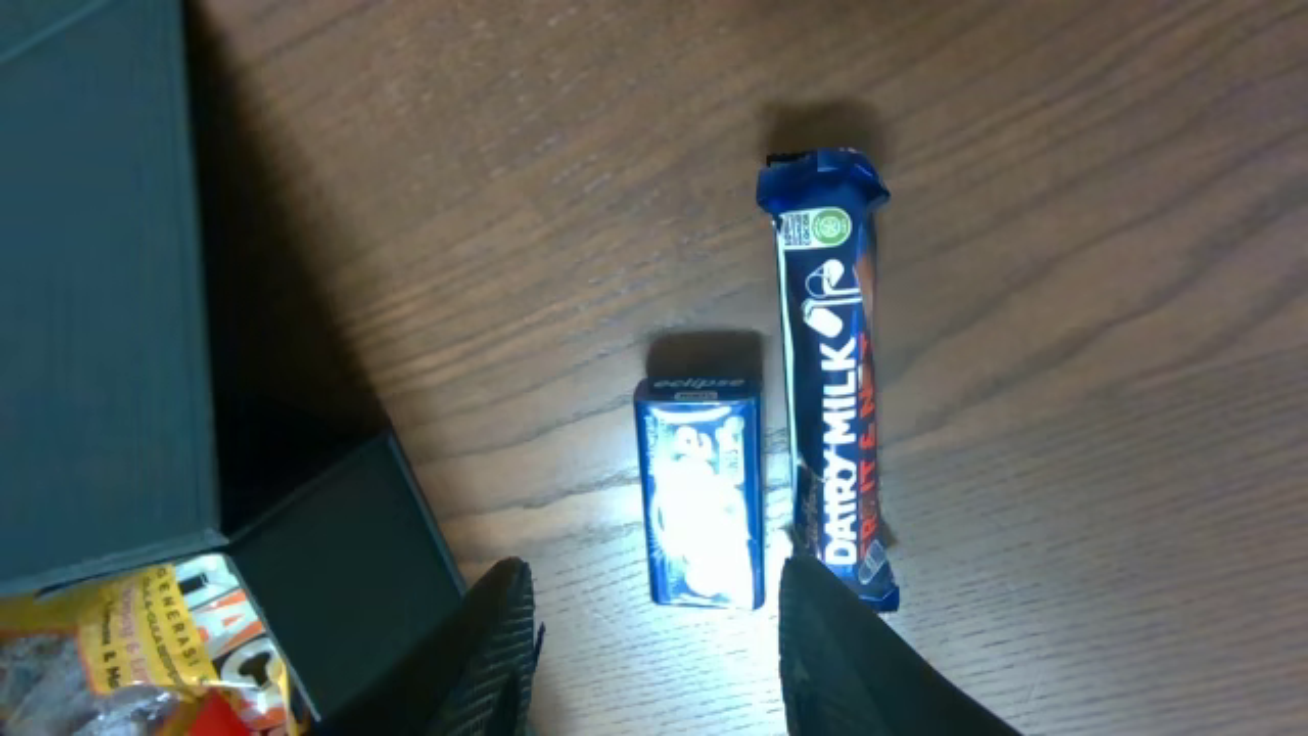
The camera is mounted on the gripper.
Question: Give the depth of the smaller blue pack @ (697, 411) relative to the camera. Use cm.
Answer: Approx. 20.0cm

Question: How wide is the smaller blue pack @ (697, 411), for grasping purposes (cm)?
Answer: Approx. 3.7cm

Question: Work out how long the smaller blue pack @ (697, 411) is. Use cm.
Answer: Approx. 7.7cm

